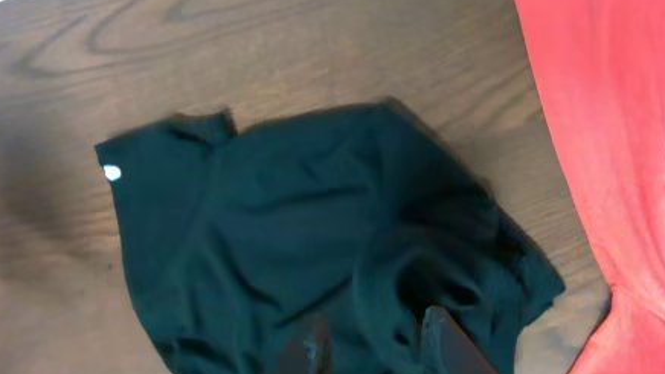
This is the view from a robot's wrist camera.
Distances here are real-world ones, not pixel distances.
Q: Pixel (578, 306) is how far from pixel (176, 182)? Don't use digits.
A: Four hundred seven millimetres.
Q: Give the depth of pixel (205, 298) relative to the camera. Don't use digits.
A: Four hundred ninety-six millimetres.
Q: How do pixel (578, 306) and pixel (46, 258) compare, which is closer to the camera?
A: Pixel (578, 306).
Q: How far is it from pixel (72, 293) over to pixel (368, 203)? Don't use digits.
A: Three hundred twenty-five millimetres.
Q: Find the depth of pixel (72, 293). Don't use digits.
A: Five hundred forty millimetres.
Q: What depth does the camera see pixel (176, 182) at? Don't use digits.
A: Five hundred thirty-one millimetres.
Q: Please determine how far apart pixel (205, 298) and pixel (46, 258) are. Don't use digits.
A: One hundred ninety-five millimetres.
